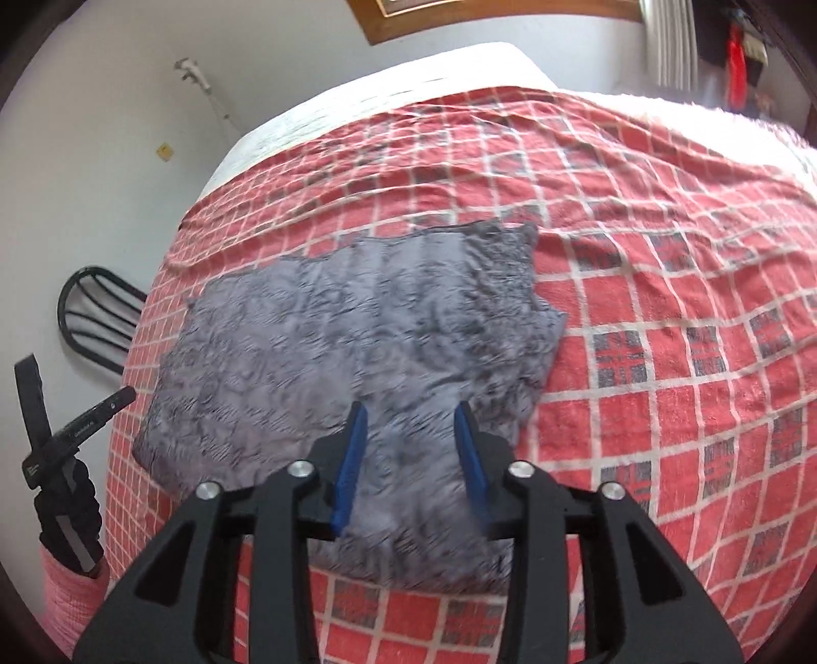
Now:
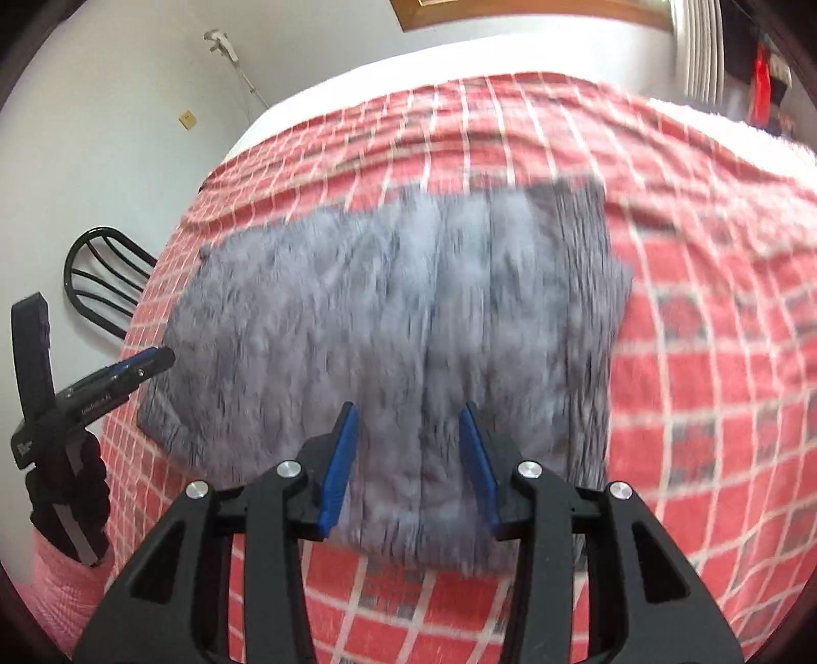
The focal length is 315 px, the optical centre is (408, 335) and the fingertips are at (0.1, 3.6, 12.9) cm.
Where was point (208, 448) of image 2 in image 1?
[185, 468]
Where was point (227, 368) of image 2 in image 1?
[207, 402]
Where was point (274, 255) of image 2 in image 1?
[245, 303]
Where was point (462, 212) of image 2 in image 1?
[402, 261]
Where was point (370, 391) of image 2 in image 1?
[315, 426]
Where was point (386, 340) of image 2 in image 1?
[327, 384]
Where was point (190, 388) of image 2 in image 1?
[175, 419]
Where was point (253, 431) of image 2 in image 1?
[223, 454]
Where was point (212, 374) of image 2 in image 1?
[195, 408]
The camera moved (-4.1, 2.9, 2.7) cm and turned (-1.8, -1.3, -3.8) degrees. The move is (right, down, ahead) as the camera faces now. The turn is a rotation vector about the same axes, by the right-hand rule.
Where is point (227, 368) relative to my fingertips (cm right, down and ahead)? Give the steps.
Same point in image 1: (207, 402)
Lens distortion: too large to triangulate
Depth by eye ≈ 25.3 cm
Right of the camera ≈ -16.6 cm
Down from the camera ≈ 3.0 cm
Offset = (right, down, depth) − fingertips = (-16.6, 3.0, 25.3) − (0.1, 3.6, 12.9) = (-16.7, -0.6, 12.4) cm
Between the fingers? no
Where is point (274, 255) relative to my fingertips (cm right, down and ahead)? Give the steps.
Same point in image 1: (245, 303)
Lens distortion: too large to triangulate
Depth by eye ≈ 30.4 cm
Right of the camera ≈ -14.2 cm
Down from the camera ≈ -8.5 cm
Offset = (right, down, depth) − fingertips = (-14.2, -8.5, 30.4) − (0.1, 3.6, 12.9) = (-14.3, -12.1, 17.5) cm
Between the fingers? no
